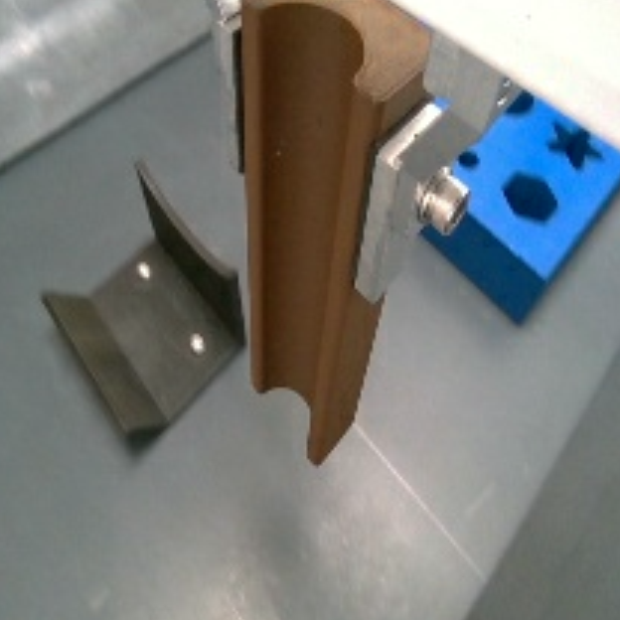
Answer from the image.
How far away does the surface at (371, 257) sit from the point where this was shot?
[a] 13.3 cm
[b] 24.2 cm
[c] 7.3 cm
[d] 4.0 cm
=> [a] 13.3 cm
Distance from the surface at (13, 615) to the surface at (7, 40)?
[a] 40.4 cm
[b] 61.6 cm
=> [a] 40.4 cm
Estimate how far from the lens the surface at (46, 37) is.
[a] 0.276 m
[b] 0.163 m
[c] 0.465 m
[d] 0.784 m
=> [c] 0.465 m
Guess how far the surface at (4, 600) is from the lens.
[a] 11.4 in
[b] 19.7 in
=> [a] 11.4 in
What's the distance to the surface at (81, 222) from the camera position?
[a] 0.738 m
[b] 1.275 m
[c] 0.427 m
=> [c] 0.427 m
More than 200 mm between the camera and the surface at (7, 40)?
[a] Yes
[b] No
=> [a] Yes
